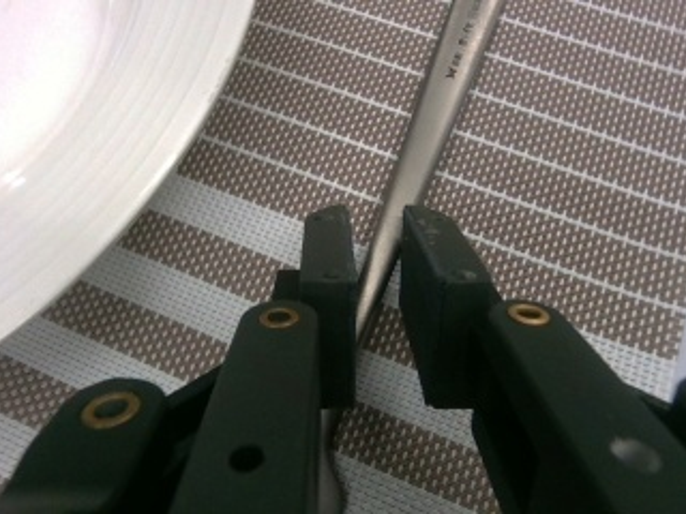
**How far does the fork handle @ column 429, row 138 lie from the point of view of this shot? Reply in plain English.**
Somewhere near 117 mm.

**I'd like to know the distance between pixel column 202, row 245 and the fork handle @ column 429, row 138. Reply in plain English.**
Somewhere around 62 mm.

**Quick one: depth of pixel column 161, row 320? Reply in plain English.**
The camera is 110 mm from pixel column 161, row 320.

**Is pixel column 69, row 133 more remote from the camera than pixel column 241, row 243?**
nope

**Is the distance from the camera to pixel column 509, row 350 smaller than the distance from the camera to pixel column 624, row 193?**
yep

